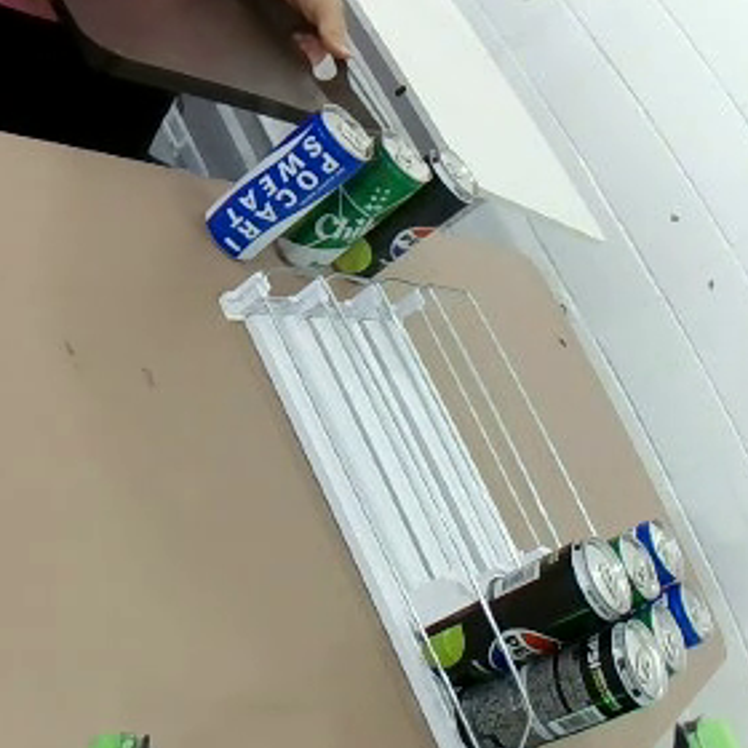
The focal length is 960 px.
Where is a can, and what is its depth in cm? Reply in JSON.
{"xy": [327, 148], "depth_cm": 65.5}
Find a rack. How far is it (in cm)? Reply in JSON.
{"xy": [415, 420], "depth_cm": 79.8}
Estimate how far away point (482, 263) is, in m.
1.11
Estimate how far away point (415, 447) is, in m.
0.78
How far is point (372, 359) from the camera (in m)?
0.80
